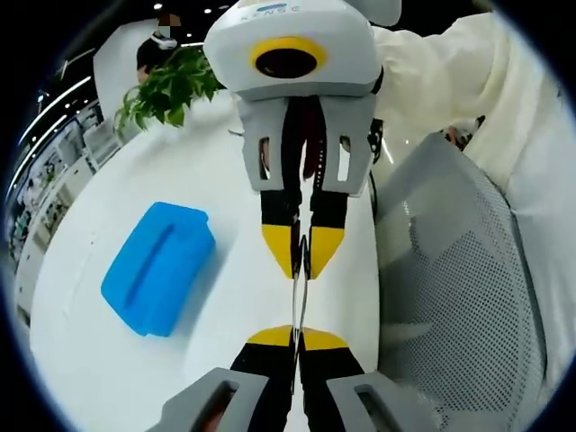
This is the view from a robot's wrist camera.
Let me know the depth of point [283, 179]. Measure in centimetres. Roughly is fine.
Around 11 centimetres.
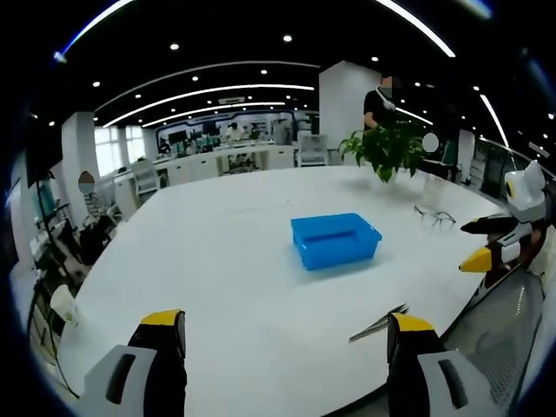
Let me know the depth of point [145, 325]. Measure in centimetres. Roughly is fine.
Around 6 centimetres.
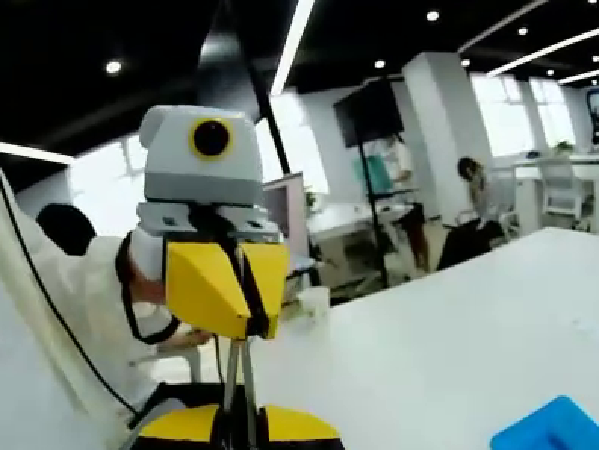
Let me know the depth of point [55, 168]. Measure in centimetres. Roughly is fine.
Around 402 centimetres.
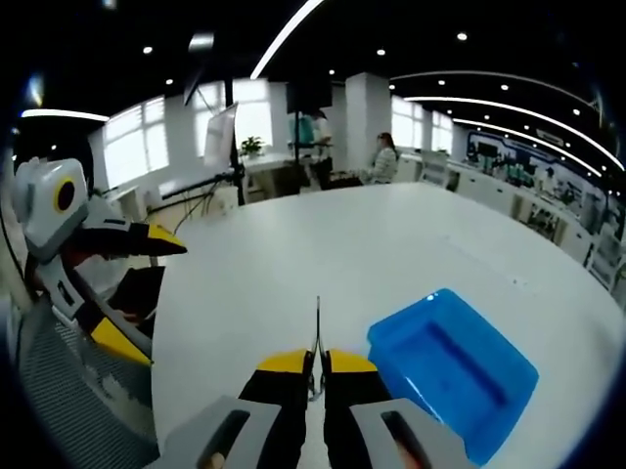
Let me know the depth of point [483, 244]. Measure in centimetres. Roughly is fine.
Around 39 centimetres.
